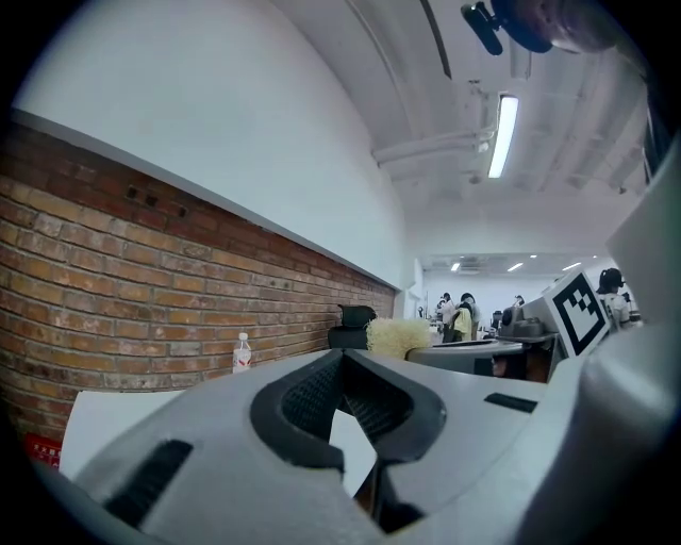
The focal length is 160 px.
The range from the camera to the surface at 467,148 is 46.9 inches.
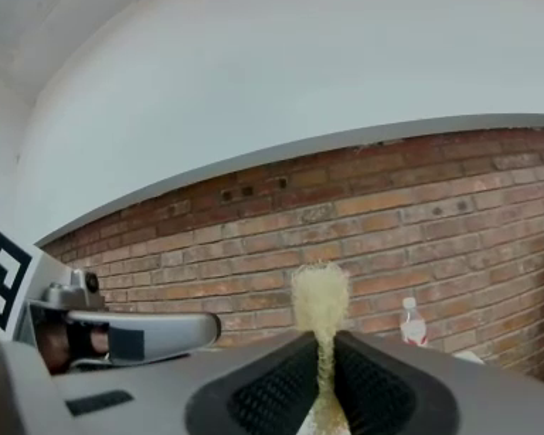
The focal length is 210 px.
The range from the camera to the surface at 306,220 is 24.9 inches.
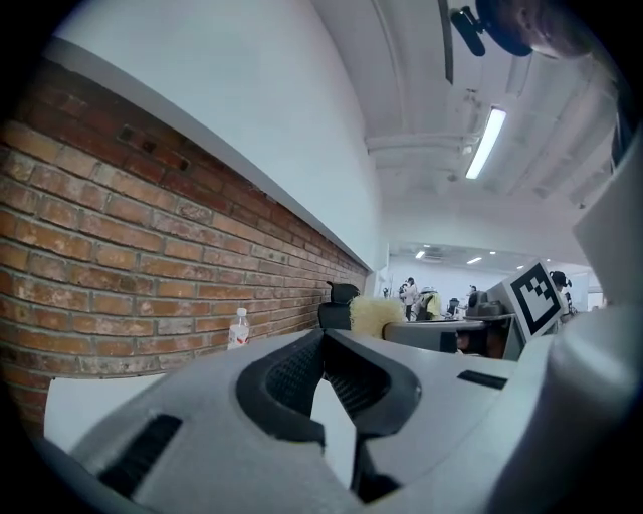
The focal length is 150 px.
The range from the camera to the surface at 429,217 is 108.2 inches.
